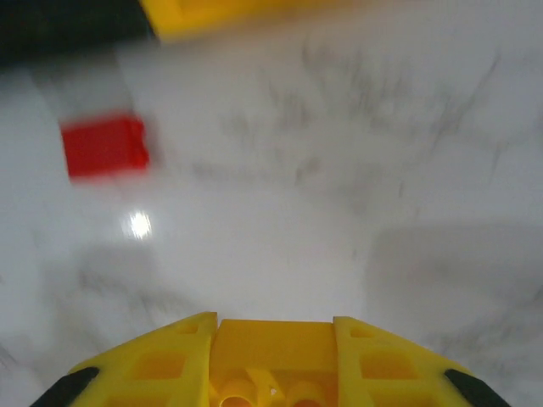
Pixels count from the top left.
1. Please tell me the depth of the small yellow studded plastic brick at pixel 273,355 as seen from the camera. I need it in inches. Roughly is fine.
3 inches
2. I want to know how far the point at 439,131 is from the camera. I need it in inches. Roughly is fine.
6 inches
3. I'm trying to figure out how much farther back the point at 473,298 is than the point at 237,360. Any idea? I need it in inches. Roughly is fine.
4 inches
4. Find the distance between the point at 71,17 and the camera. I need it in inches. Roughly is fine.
6 inches
